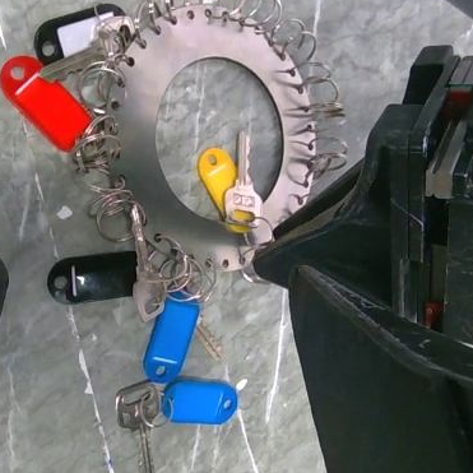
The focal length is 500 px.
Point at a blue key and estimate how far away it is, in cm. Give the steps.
Position in the image: (195, 402)
Opposite edges: (200, 380), (200, 423)
Span in pixels = 423 − 380 = 43 px
Physical span ≈ 2.3 cm
Depth = focal length × physical span / span in pixels = 500 × 2.3 / 43 = 26.7 cm
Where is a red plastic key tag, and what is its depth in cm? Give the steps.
Position in the image: (42, 101)
Opposite edges: (6, 62), (79, 135)
Span in pixels = √((79 − 6)² + (135 − 62)²) = 103 px
Physical span ≈ 4.3 cm
Depth = focal length × physical span / span in pixels = 500 × 4.3 / 103 = 20.9 cm
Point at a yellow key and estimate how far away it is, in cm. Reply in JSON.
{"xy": [214, 166], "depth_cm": 26.5}
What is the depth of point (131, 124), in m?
0.242
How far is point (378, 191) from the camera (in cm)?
16.9
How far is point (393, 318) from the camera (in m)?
0.100
